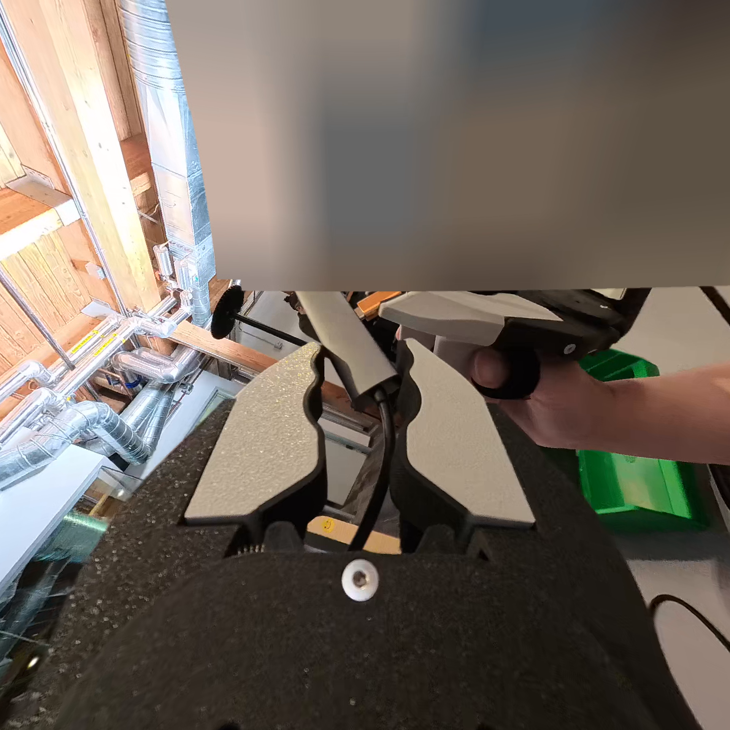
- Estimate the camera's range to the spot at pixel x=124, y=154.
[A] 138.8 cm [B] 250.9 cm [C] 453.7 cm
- [B] 250.9 cm
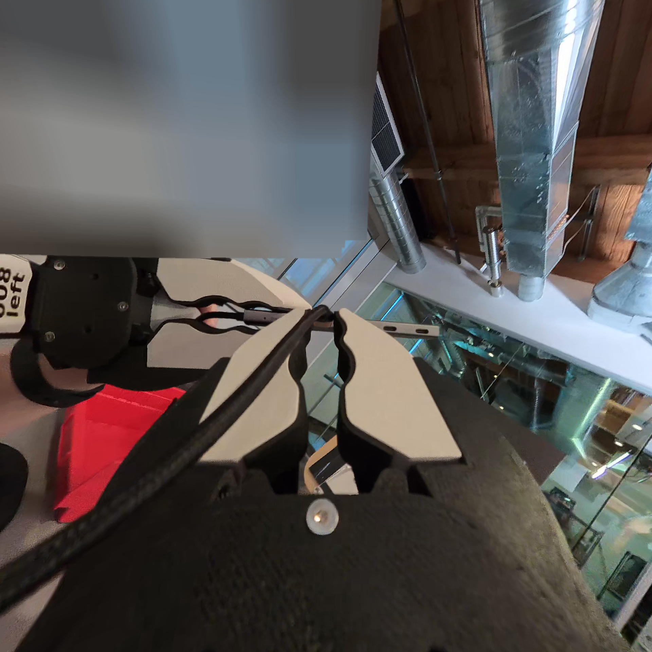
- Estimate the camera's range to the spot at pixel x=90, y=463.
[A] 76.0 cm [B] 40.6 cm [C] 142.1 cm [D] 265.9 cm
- [B] 40.6 cm
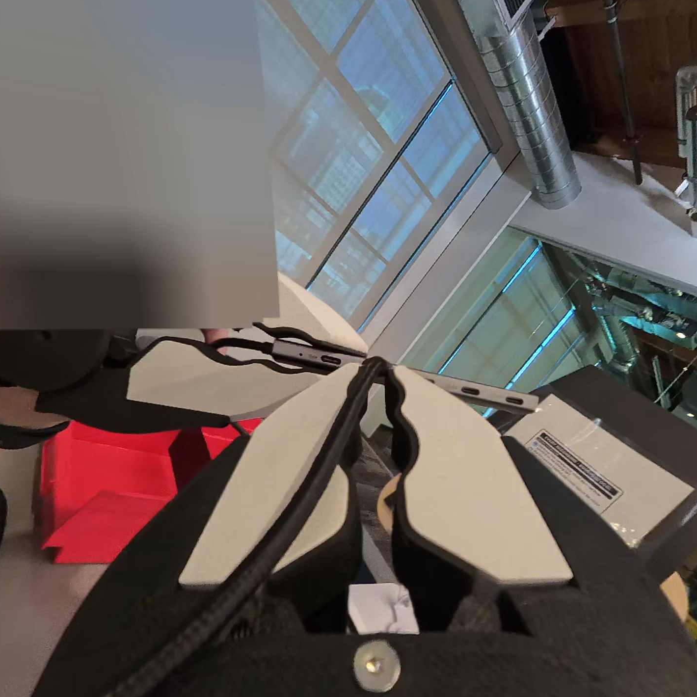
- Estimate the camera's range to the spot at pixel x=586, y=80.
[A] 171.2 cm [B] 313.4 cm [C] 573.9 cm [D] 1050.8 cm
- [B] 313.4 cm
